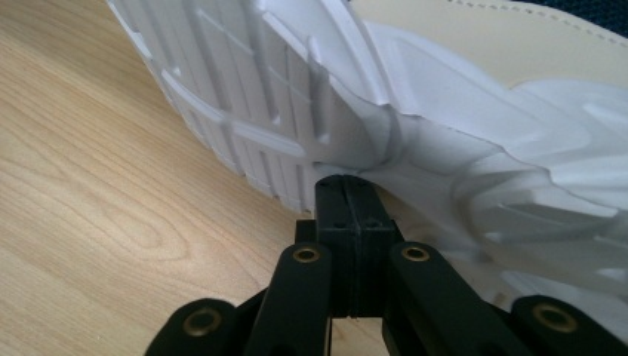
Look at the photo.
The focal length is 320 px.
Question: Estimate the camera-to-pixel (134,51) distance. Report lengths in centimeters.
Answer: Roughly 15.8 centimetres.

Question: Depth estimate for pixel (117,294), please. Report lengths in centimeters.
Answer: Roughly 14.0 centimetres.

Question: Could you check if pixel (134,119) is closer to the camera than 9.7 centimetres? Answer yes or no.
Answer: No.

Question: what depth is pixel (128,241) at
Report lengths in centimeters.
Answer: Roughly 14.4 centimetres.

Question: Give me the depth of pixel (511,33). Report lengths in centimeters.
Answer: Roughly 16.5 centimetres.

